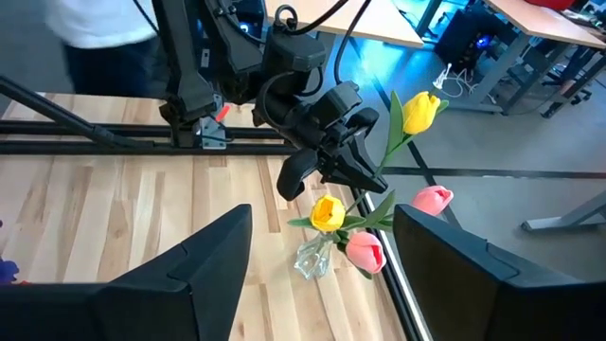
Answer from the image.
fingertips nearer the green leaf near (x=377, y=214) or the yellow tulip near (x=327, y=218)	the yellow tulip
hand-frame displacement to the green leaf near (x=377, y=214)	right 88 mm / down 142 mm / forward 258 mm
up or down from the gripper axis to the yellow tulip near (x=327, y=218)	down
